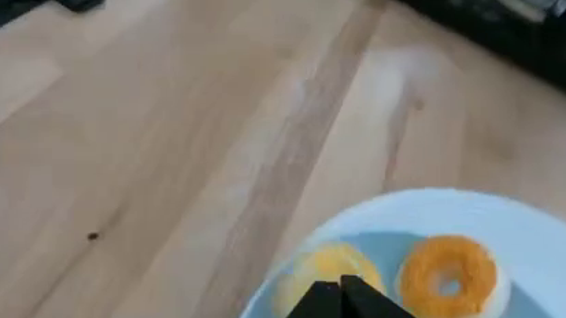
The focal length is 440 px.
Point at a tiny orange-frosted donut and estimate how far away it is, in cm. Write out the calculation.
Pixel: (452, 281)
Edges: (411, 254), (499, 317)
Size in pixels = sqrt((499 - 411)^2 + (317 - 254)^2) = 108 px
Actual size: about 4.6 cm
Distance from the camera = focal length * actual size / size in pixels = 440 * 4.6 / 108 = 18.7 cm
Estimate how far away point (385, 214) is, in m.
0.230
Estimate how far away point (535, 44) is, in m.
0.430
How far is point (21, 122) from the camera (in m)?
0.204
